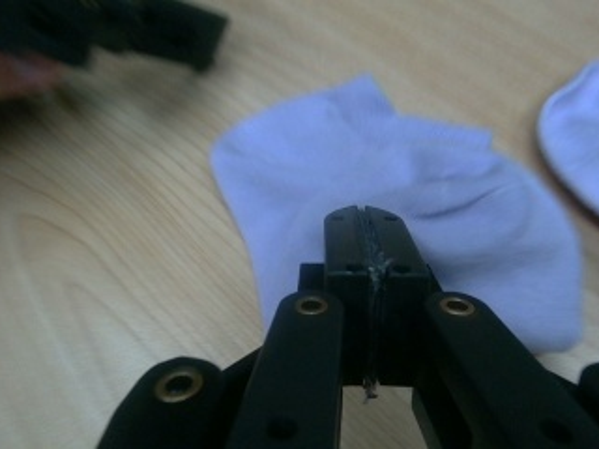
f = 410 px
> Tell me the distance from the viewpoint to pixel (373, 279). [cm] Format: JSON
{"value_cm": 7.8}
> Pixel (227, 68) — depth in cm? Format: JSON
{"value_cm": 17.2}
> distance camera pixel (199, 111)
[cm] Format: JSON
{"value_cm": 16.4}
> depth of pixel (440, 105)
[cm] Format: JSON
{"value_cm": 15.0}
> I'd like the distance from the camera to pixel (519, 53). [cm] Format: JSON
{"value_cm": 15.5}
> Could you estimate how far pixel (32, 234) is from the camera in cm? Format: JSON
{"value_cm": 15.0}
> Distance from pixel (32, 234) to pixel (227, 68) in cm? Format: JSON
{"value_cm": 9.8}
